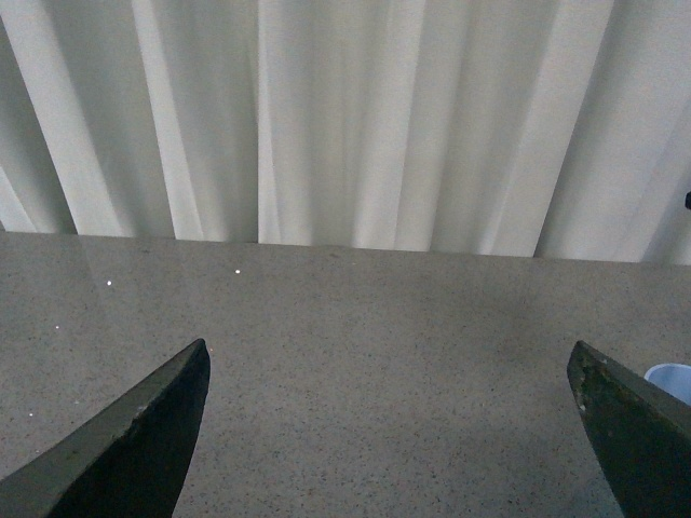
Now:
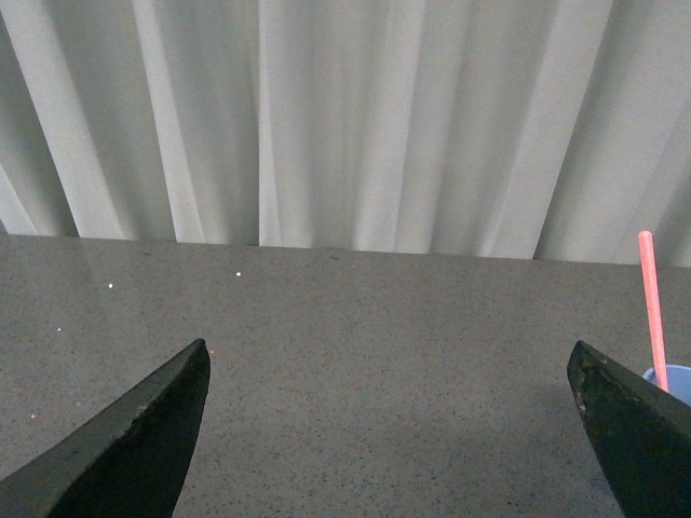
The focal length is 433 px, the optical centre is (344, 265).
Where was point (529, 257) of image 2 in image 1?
[530, 255]
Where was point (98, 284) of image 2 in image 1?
[97, 281]
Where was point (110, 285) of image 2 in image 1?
[109, 282]
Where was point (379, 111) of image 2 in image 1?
[379, 108]
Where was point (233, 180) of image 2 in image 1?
[233, 178]
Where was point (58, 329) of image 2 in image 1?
[57, 327]
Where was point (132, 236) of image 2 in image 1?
[130, 234]
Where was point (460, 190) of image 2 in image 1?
[460, 188]
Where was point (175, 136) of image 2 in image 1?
[174, 133]
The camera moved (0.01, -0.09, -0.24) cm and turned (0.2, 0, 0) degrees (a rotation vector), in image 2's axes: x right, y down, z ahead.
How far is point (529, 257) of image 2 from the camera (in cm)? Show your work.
Match in image 1: (530, 255)
Lens distortion: small
Corrected for the turn = (530, 255) rotated by (-0.2, 0, 0) degrees = (530, 257)
Disparity in x = 530 - 529 = 1 px, too small to triangulate
Depth by eye: about 67.1 cm
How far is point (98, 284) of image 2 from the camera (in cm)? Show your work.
Match in image 1: (97, 281)
Lens distortion: small
Corrected for the turn = (97, 281) rotated by (-0.2, 0, 0) degrees = (97, 283)
Disparity in x = 97 - 98 = -1 px, too small to triangulate
Depth by eye: about 59.5 cm
